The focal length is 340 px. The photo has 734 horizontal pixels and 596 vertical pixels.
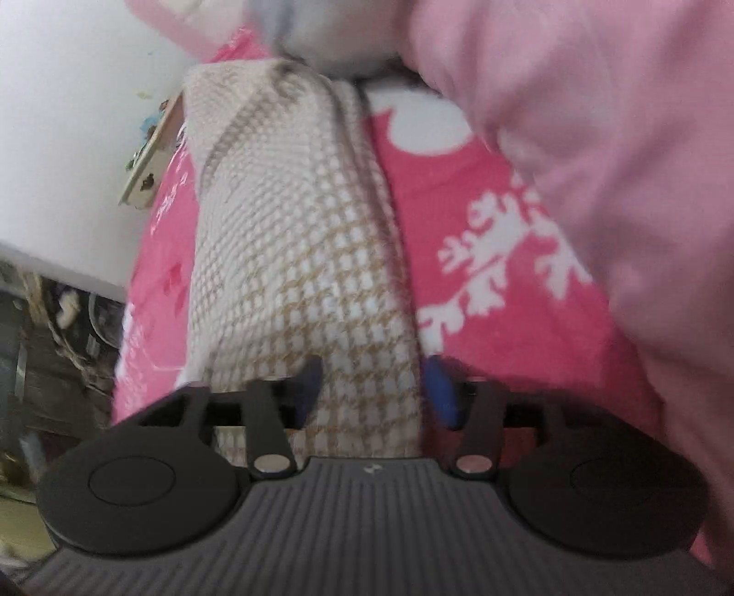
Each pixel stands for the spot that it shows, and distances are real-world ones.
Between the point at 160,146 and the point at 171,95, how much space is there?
0.426 metres

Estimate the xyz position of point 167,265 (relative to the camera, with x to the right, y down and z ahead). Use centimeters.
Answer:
(-37.9, -3.2, 56.6)

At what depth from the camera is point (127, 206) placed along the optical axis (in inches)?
57.89

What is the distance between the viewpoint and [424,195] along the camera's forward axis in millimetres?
234

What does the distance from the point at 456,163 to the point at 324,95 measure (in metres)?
0.154

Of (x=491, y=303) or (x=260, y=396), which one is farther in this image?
(x=491, y=303)

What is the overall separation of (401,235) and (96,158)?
1.939 metres

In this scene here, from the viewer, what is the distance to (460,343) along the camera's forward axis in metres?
0.190

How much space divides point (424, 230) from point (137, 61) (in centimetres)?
164.7

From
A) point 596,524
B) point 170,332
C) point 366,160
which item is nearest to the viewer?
point 596,524

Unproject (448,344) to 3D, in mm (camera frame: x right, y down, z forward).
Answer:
(47, 36, 195)

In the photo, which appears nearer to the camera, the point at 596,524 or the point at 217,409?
the point at 596,524

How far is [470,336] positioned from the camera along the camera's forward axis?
0.188 m

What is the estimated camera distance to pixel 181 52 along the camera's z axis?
3.421 ft

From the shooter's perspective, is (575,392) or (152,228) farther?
(152,228)

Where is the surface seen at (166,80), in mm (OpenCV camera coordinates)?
(-930, -932, 1167)

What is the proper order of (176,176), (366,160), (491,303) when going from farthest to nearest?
1. (176,176)
2. (366,160)
3. (491,303)

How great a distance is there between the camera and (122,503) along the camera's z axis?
0.121 ft

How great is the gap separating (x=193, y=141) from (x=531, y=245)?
46.3cm

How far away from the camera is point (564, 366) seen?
151mm

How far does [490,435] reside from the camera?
0.211ft

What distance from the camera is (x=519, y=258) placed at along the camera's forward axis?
18.1 cm

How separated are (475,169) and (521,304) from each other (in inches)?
3.81
